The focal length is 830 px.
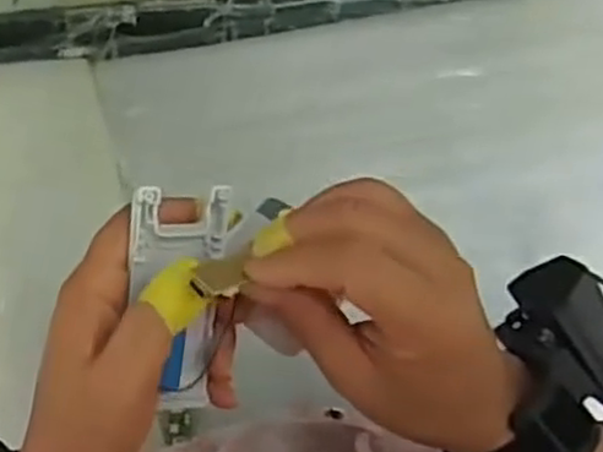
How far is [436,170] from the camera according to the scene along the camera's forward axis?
0.65 metres

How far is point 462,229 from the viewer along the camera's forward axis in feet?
2.14

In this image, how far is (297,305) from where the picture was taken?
32.5cm

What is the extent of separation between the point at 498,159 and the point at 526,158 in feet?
0.07

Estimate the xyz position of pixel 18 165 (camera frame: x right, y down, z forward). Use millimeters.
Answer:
(-207, -44, 580)

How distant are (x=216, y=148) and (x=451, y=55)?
0.19 meters

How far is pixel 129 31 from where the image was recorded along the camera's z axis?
61.6 centimetres

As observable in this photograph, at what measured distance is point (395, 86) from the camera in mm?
644

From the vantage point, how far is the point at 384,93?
0.64 m

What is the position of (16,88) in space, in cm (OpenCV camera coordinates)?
(-21.3, -10.3, 58.9)

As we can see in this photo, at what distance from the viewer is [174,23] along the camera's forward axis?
623 mm

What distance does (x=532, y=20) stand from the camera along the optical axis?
2.160 feet

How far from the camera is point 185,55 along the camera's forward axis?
2.046ft

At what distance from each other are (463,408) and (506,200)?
352mm

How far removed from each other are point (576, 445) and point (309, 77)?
0.36 metres

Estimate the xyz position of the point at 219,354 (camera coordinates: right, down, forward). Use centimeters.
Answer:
(-3.6, 5.5, 36.1)
